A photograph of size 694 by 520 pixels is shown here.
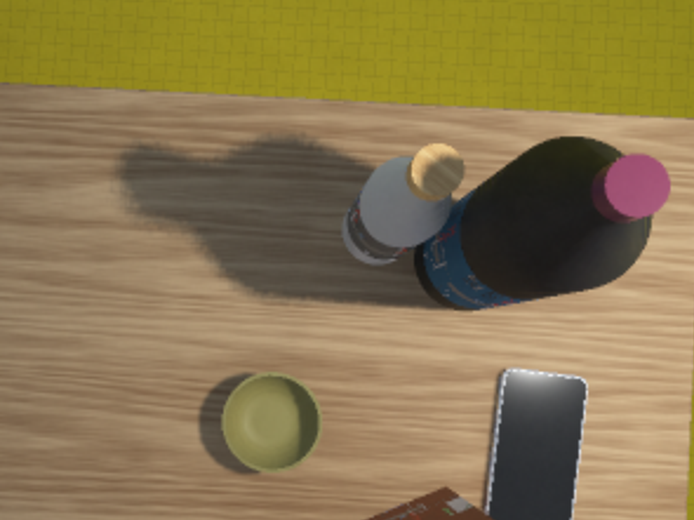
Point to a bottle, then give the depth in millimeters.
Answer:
(403,203), 530 millimeters

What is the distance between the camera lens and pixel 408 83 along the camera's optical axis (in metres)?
1.609

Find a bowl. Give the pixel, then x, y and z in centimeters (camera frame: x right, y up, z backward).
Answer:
[271, 422], at (-6.4, -13.7, -68.3)

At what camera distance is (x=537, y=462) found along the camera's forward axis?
2.296 ft

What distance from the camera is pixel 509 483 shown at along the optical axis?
0.695 m

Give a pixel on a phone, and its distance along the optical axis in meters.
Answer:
(537, 455), 0.700 meters

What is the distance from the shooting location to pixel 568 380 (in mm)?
710

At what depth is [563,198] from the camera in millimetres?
446

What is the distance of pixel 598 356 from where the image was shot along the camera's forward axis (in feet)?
2.375

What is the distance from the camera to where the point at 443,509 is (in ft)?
2.069
